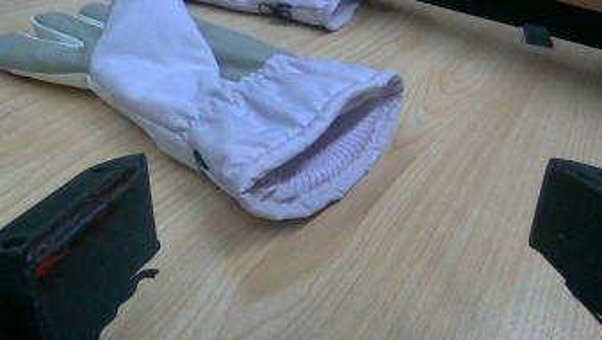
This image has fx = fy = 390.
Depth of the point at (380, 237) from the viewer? 15.7cm
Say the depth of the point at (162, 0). 20.4cm
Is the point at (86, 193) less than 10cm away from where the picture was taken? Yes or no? yes
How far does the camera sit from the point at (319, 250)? 15.1cm
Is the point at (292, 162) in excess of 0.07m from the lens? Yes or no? yes
